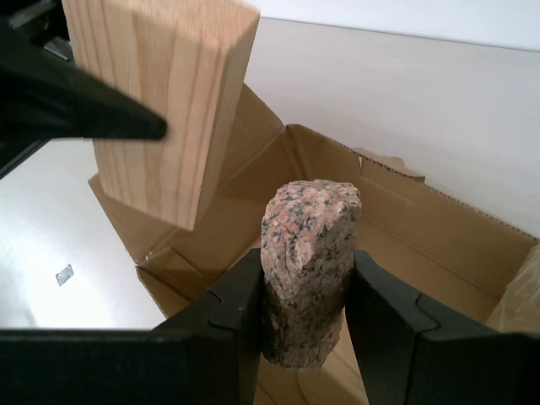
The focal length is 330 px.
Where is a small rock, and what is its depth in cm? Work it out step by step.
Position in the image: (310, 221)
Opposite edges: (263, 268), (348, 279)
Size in pixels = √((348 − 263)² + (279 − 268)²) = 86 px
Actual size ≈ 2.4 cm
Distance from the camera = focal length × actual size / size in pixels = 330 × 2.4 / 86 = 9.2 cm
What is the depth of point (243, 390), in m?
0.066
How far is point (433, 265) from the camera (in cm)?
30.9
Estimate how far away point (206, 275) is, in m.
0.375
